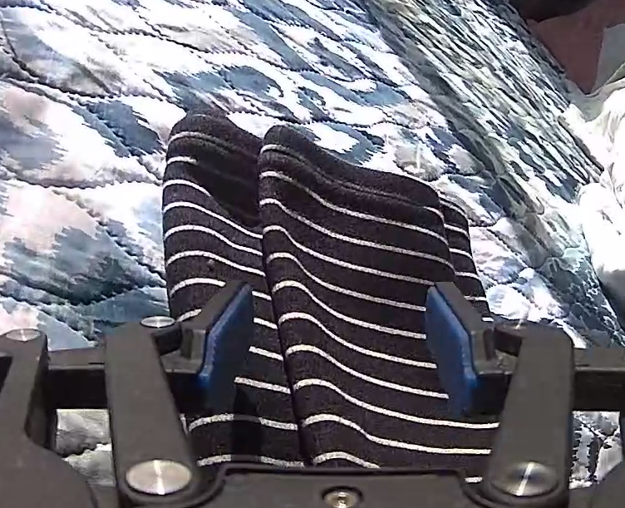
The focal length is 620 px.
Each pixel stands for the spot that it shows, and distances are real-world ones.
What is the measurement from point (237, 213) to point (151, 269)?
4.2 cm

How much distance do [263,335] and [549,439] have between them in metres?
0.133

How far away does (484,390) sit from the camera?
99mm

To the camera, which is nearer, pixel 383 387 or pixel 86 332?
pixel 86 332

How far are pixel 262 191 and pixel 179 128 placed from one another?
4.2 cm

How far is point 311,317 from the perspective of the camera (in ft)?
0.657

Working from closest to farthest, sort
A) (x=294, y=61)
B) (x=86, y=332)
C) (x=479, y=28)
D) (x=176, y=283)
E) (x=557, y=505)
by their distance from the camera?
(x=557, y=505), (x=86, y=332), (x=176, y=283), (x=294, y=61), (x=479, y=28)

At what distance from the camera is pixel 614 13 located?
1.254m

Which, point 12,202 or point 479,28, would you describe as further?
point 479,28

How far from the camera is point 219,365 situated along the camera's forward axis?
0.369ft

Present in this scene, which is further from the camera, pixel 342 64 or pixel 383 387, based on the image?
pixel 342 64

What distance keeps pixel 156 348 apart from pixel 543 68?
1155 millimetres

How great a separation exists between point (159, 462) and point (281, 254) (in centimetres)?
14.7

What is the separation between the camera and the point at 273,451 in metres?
0.164

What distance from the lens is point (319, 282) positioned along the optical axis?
21.9cm

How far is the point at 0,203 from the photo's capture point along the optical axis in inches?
6.90

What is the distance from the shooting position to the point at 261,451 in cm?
16.1

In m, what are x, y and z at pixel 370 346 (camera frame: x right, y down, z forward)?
(0.020, 0.032, 0.213)

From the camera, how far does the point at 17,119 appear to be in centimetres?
19.7

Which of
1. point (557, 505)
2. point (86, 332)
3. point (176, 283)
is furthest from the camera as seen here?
point (176, 283)

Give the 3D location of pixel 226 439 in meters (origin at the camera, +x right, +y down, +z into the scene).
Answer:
(-0.023, 0.050, 0.159)

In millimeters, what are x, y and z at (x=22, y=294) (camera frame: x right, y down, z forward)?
(-83, 14, 165)

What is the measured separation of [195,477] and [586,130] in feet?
3.349
